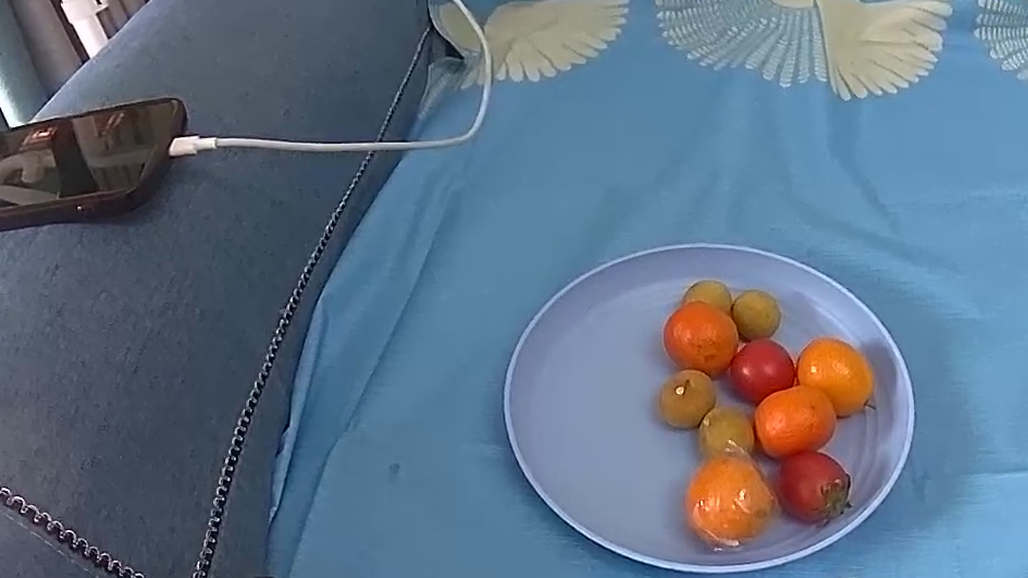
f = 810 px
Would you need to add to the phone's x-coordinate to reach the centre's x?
yes

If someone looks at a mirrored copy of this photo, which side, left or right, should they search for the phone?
right

